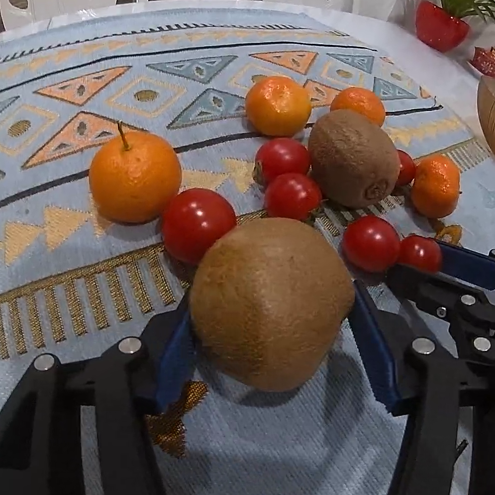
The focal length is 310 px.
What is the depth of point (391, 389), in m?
0.063
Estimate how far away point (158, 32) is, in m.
0.272
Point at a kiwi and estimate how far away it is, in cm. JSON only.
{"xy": [271, 295], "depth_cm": 8.4}
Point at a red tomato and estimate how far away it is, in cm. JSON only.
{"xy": [196, 217], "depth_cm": 12.1}
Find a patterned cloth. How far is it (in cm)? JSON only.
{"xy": [42, 266], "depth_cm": 11.2}
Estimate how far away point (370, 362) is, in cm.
8.4
